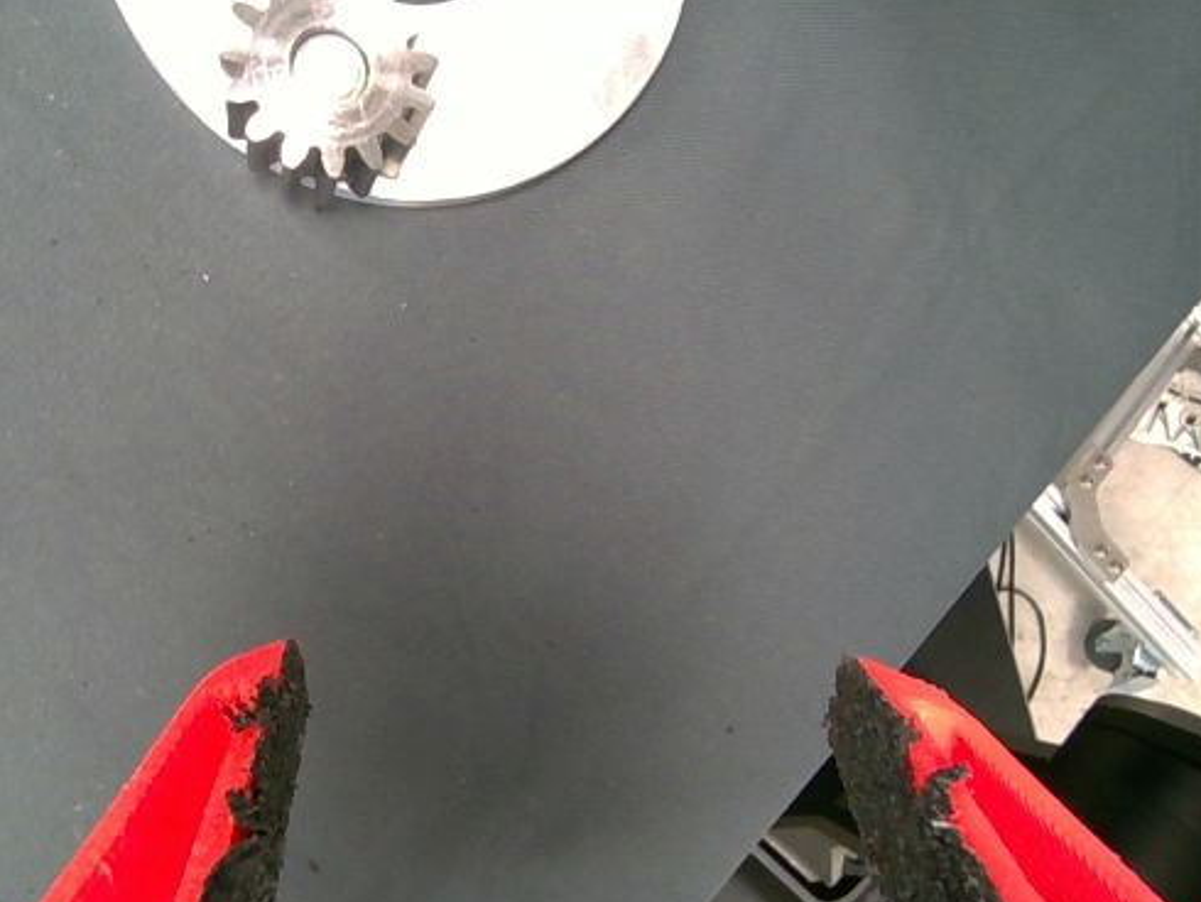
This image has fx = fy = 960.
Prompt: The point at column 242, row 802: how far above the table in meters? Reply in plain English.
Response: Relative to the table, the height of the point at column 242, row 802 is 0.140 m.

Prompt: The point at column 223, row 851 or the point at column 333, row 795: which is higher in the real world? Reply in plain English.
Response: The one that's higher is the point at column 223, row 851.

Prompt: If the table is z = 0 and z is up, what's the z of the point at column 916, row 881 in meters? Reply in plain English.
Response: Measured up from the table, the point at column 916, row 881 is at 0.149 m.

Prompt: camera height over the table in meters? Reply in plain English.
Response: The lens's height over the table is 0.219 m.

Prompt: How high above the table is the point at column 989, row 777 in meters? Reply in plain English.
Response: Measured up from the table, the point at column 989, row 777 is at 0.152 m.

